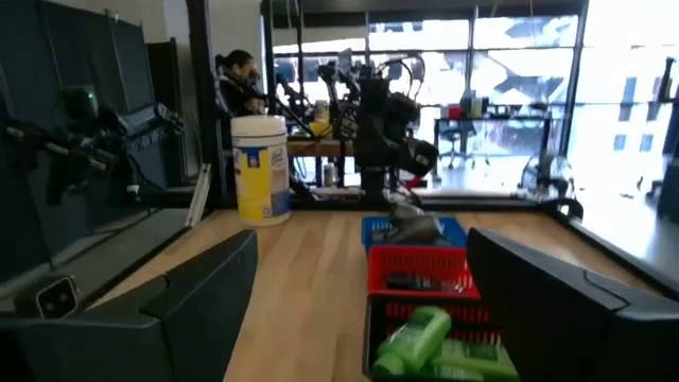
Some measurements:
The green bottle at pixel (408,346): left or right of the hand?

right

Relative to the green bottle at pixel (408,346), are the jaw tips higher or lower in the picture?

higher

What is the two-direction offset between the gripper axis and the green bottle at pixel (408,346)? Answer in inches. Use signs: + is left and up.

[-1.9, -6.3]

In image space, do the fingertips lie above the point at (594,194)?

no

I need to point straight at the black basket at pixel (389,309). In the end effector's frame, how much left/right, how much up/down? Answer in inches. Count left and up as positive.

[-1.7, -7.2]

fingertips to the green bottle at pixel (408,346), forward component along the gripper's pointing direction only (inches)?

4.8

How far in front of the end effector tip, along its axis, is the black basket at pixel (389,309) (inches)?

7.5

